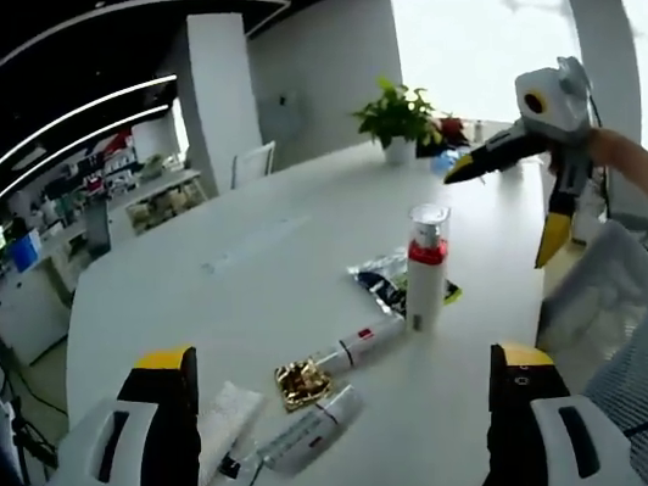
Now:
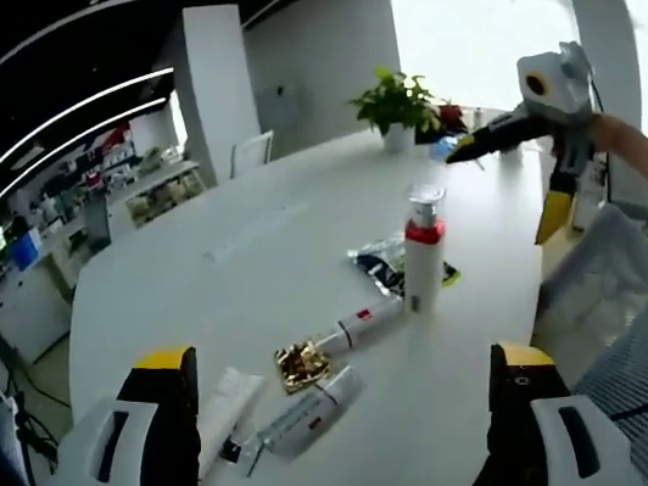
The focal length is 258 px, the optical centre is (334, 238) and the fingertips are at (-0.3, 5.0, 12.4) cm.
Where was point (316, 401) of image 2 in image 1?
[316, 420]
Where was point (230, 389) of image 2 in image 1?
[229, 403]
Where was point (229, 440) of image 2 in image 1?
[228, 456]
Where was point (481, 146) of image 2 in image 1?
[480, 166]
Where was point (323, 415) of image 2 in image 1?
[323, 434]
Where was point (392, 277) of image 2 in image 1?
[394, 294]
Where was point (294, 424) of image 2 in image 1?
[294, 442]
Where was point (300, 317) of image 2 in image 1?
[301, 334]
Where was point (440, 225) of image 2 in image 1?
[443, 246]
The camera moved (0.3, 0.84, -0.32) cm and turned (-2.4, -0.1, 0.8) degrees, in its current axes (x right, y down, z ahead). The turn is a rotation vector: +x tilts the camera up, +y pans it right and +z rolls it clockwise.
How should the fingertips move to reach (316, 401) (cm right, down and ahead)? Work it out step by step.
In image 1: (316, 420)
Lens distortion: too large to triangulate
Depth ≈ 20.8 cm
Right of the camera ≈ -1.7 cm
Down from the camera ≈ 15.3 cm
Offset = (right, down, depth) - fingertips = (-1.7, 15.3, 20.8) - (-0.3, 5.0, 12.4) = (-1.4, 10.3, 8.4) cm
Would the fingertips close on that exact spot? no
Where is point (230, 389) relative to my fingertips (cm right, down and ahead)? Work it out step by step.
In image 1: (229, 403)
Lens distortion: too large to triangulate
Depth ≈ 23.7 cm
Right of the camera ≈ -11.6 cm
Down from the camera ≈ 16.9 cm
Offset = (right, down, depth) - fingertips = (-11.6, 16.9, 23.7) - (-0.3, 5.0, 12.4) = (-11.3, 11.9, 11.3) cm
Would the fingertips close on that exact spot? no
